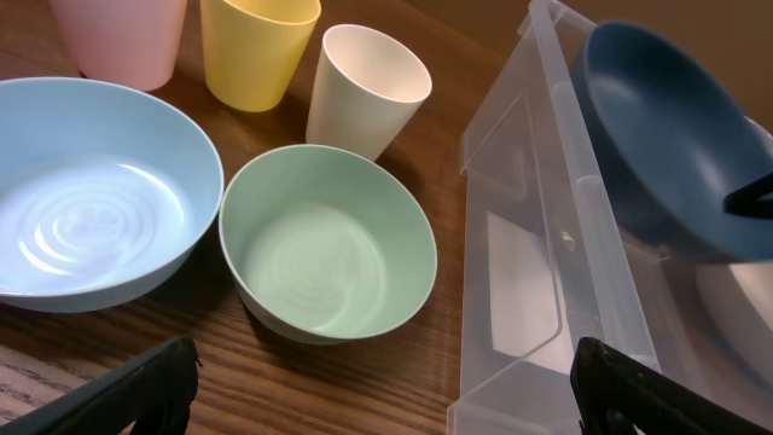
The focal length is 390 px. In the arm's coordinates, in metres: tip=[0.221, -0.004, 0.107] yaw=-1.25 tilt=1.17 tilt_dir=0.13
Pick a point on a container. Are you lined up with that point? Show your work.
Container: at (530, 242)
Spot straight below the gripper: below the image
Offset right in the image ~ 0.102 m
Offset up in the image ~ 0.088 m
Image right, in the arm's axes = (cos(yaw), sin(yaw)) = (cos(-1.25), sin(-1.25)) = (0.315, -0.949)
Image up, in the arm's axes = (-sin(yaw), cos(yaw)) = (0.949, 0.315)
Move = offset right * image right + offset up * image up = 0.102 * (0.315, -0.949) + 0.088 * (0.949, 0.315) = (0.116, -0.069) m
Goal = tip + move = (0.221, -0.004) + (0.116, -0.069) = (0.337, -0.073) m
Distance to move = sqrt(0.116**2 + (-0.069)**2) = 0.135 m
Lined up (within 0.02 m)? 0.135 >= 0.02, so no
